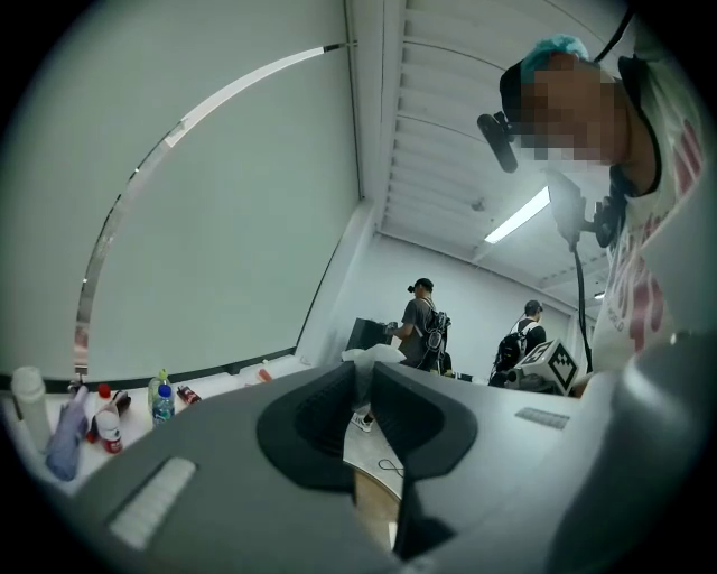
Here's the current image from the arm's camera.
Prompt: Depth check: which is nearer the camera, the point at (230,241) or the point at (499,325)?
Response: The point at (230,241) is in front.

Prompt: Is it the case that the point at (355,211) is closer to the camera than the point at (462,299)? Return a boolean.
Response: True

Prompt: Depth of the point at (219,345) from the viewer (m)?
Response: I'd estimate 0.67 meters.

